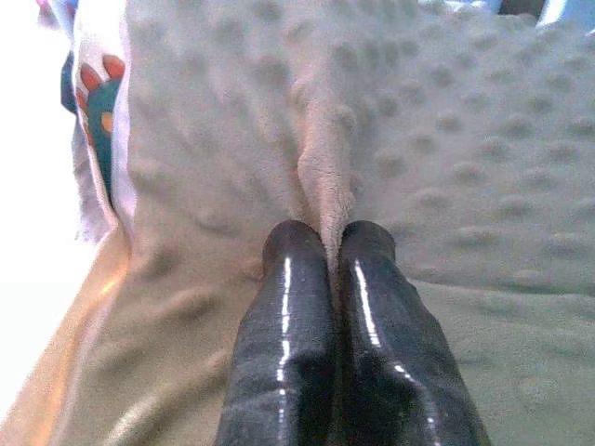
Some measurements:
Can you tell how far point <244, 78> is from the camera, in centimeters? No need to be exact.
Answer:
About 12 cm from the camera.
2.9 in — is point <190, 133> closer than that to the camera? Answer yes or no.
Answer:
no
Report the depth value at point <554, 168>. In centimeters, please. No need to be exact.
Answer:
I'd estimate 12 cm.
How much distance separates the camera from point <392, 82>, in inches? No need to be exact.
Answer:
I'd estimate 5 in.
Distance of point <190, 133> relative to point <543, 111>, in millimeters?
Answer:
It's about 125 mm.
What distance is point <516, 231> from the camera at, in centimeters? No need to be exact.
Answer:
11 cm, roughly.
